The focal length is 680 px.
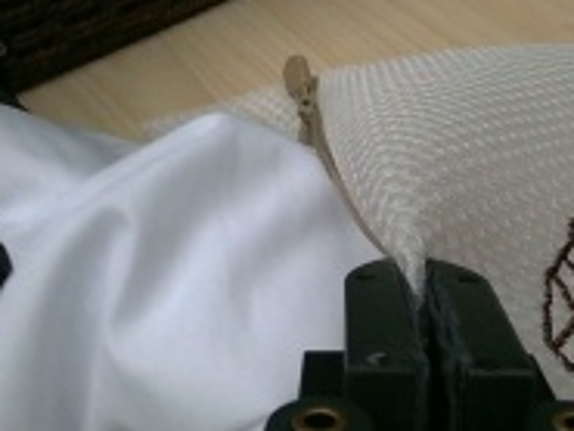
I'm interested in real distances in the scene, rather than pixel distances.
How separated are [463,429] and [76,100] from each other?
11.68 inches

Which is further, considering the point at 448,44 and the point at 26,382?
the point at 448,44

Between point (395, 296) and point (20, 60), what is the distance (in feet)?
0.925

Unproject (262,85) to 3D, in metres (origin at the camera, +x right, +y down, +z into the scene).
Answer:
(-0.011, -0.060, 0.321)

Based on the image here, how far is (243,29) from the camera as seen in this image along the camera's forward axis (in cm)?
35.2

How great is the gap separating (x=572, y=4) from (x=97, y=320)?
286 mm

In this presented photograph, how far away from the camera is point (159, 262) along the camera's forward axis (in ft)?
0.474

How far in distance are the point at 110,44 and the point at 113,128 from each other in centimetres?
5.4

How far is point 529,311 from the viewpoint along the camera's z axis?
18.3cm

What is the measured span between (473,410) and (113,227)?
0.092 m

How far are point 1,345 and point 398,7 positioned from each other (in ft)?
0.873

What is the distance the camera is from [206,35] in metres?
0.352

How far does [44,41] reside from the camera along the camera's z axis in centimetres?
32.7

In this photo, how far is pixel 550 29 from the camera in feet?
1.045

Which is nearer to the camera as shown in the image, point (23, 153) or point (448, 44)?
point (23, 153)

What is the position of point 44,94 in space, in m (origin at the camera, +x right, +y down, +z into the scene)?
(-0.115, -0.057, 0.338)

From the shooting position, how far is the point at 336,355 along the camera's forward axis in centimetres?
8.9

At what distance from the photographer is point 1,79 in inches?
8.11

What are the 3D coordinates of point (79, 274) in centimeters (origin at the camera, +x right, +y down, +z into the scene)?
(-4.3, 1.3, 14.4)

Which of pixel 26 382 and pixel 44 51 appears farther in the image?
pixel 44 51

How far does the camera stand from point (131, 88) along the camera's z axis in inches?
13.09

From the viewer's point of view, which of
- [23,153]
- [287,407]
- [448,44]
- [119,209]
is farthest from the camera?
[448,44]

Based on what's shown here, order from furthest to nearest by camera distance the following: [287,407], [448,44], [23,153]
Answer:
1. [448,44]
2. [23,153]
3. [287,407]
